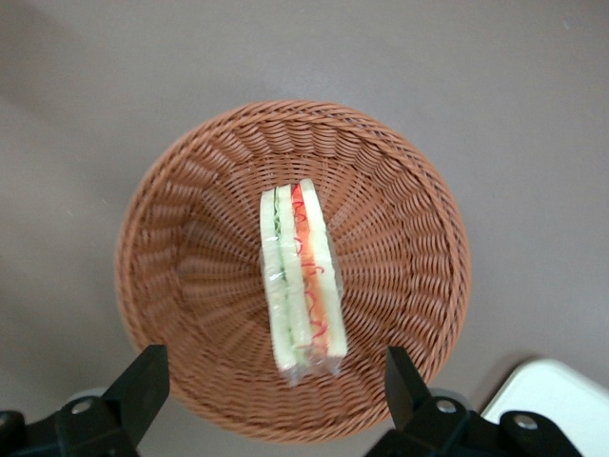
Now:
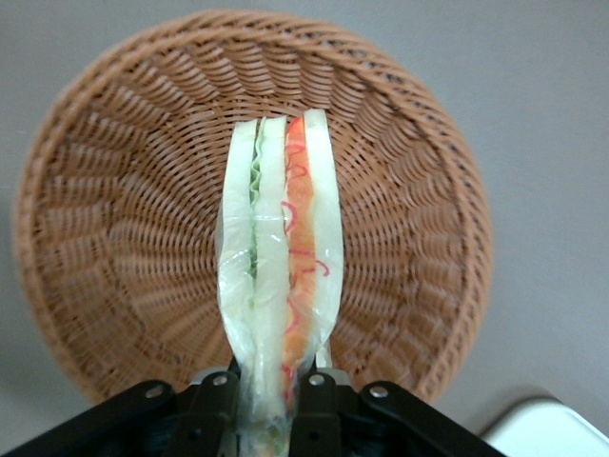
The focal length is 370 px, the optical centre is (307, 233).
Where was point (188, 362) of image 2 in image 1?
[246, 366]
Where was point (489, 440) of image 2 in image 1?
[496, 400]
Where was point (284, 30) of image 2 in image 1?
[300, 111]
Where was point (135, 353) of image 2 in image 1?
[205, 362]
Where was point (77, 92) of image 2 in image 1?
[159, 170]
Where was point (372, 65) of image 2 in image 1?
[363, 126]
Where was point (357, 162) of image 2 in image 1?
[360, 192]
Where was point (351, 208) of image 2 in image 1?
[360, 226]
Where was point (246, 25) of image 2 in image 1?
[274, 110]
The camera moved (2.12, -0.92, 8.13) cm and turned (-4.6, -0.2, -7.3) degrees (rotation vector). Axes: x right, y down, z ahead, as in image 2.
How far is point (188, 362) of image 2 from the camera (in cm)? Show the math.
In image 1: (246, 366)
Lens distortion: small
With the camera's turn undone = (246, 366) rotated by (4.6, 0.2, 7.3) degrees = (235, 325)
Shift in x = 235 - 188 = 47 px
Pixels from centre = 235 - 307 = -72 px
Depth = (focal length * move right - pixels from centre * move ahead) / shift = (370 * 2.12 - (-72) * 8.13) / 47 = (784.4 - (-585.36)) / 47 = 1369.76 / 47 = 29.1 cm
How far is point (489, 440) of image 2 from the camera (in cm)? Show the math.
In image 1: (496, 400)
Lens distortion: small
With the camera's turn undone = (496, 400) rotated by (4.6, 0.2, 7.3) degrees = (471, 387)
Shift in y = 387 - 440 = -53 px
Pixels from centre = 387 - 233 = 154 px
Depth = (focal length * move down - pixels from centre * move ahead) / shift = (370 * (-0.92) - 154 * 8.13) / (-53) = (-340.4 - 1252.02) / (-53) = -1592.42 / (-53) = 30.0 cm
